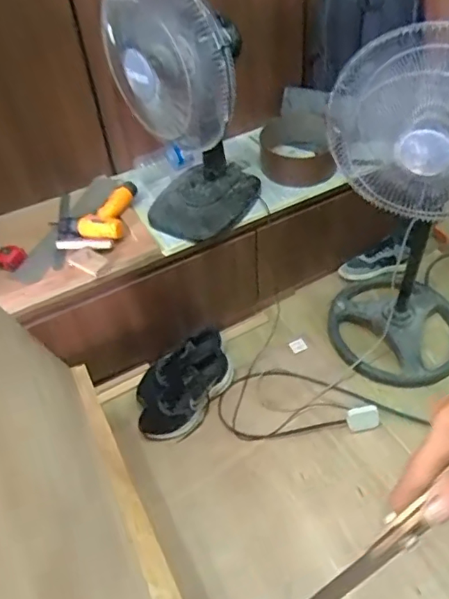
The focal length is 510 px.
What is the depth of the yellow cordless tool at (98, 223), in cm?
139.3
